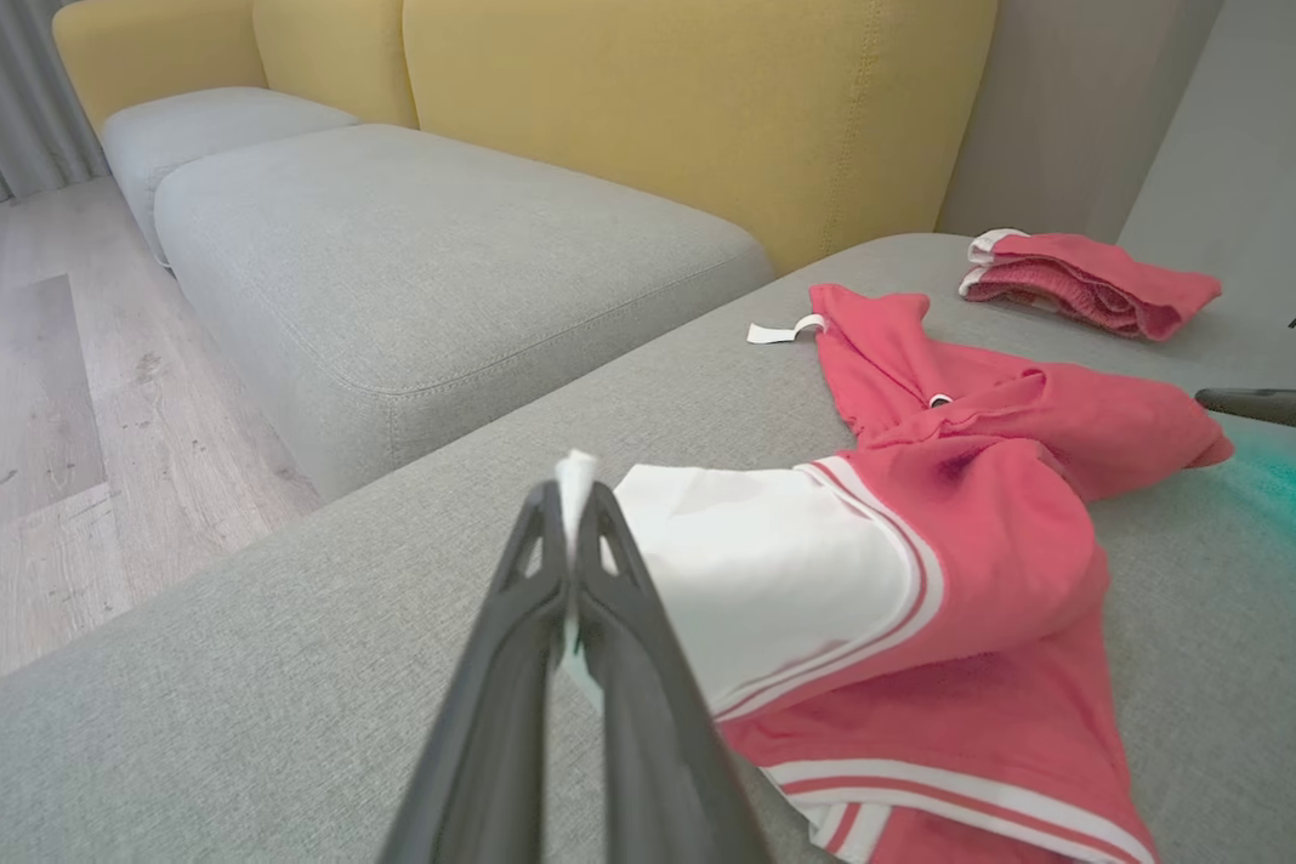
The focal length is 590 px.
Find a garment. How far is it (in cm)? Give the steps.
Location: (1067, 273)
Endpoints: (1083, 320), (1100, 242)
Apparent size = sqrt((1100 - 1083)**2 + (320 - 242)**2) = 80 px
Actual size ~ 5.5 cm
Distance from the camera = focal length * actual size / apparent size = 590 * 5.5 / 80 = 40.6 cm
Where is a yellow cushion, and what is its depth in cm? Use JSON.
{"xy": [328, 30], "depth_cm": 153.4}
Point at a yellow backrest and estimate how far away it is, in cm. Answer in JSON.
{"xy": [765, 103], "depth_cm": 69.2}
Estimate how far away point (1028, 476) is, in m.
0.201
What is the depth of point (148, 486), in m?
0.937
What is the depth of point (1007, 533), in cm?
17.7
